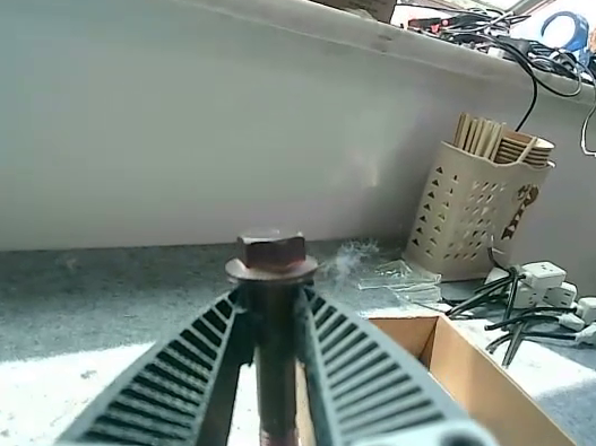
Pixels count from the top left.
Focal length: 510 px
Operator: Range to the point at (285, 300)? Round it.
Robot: 12cm
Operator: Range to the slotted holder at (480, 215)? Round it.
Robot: 61cm
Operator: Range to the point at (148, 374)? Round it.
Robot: 10cm
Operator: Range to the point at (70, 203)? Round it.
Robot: 46cm
